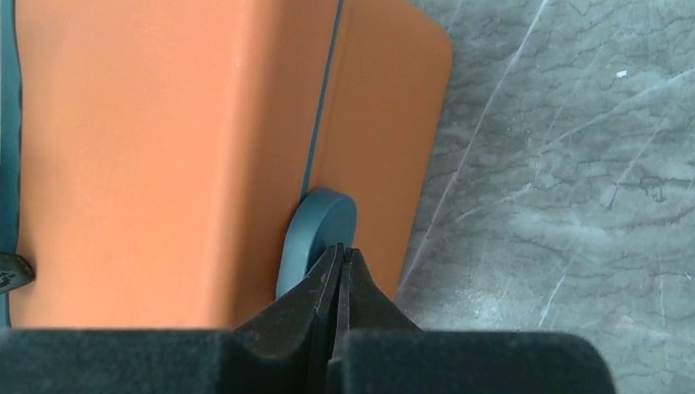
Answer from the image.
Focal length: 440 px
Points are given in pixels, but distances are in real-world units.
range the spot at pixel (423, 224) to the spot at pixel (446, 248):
2 cm
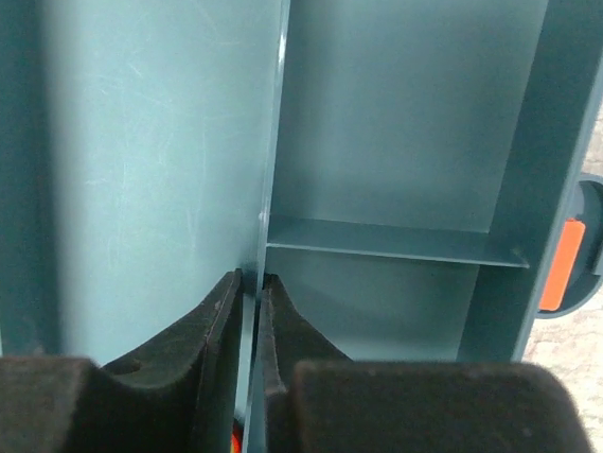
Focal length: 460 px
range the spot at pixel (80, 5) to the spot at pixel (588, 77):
13 cm
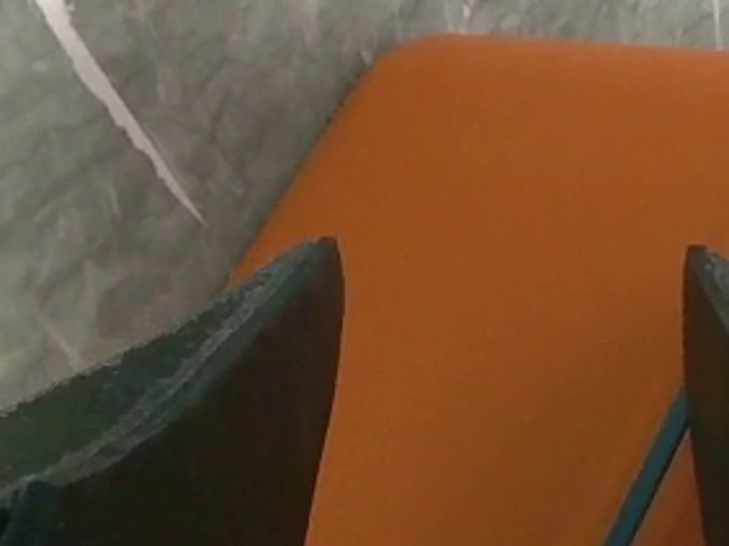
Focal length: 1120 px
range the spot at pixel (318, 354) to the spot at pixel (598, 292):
6 cm
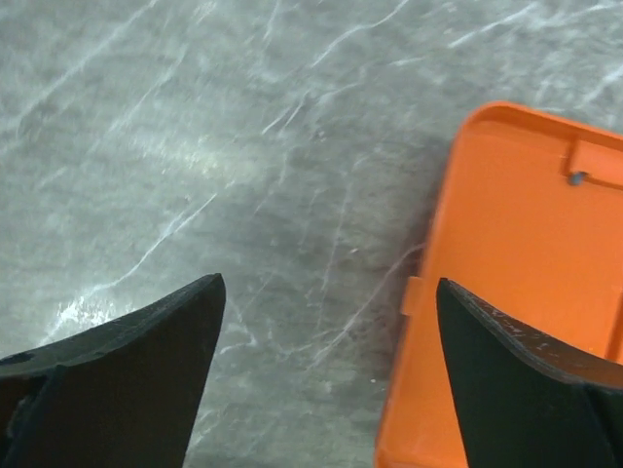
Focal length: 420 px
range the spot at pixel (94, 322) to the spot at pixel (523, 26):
37 cm
